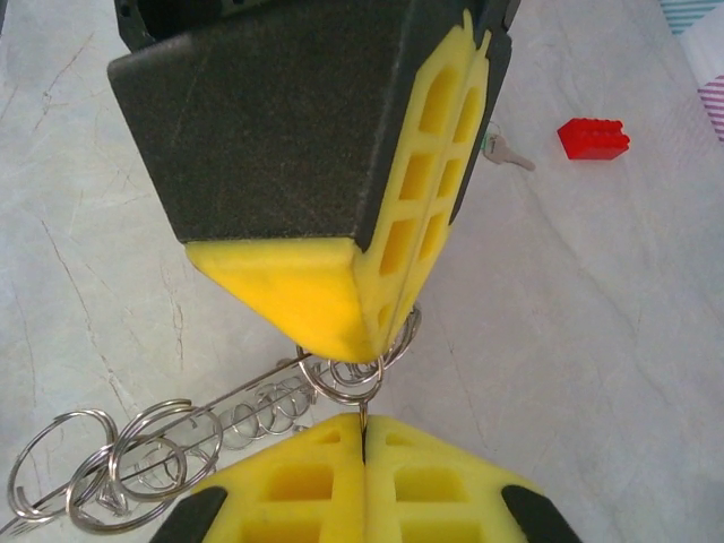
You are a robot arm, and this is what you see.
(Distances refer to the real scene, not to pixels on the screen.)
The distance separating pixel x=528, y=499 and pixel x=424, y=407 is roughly 20.6 centimeters.
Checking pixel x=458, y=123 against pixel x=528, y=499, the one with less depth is pixel x=528, y=499.
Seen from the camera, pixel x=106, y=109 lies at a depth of 24.6 centimeters.
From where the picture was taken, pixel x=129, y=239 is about 22.7 centimeters away.
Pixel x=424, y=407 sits 26.1 centimeters from the camera.
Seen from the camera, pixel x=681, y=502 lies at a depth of 31.4 centimeters.
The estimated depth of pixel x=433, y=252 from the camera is 9.9 centimeters.
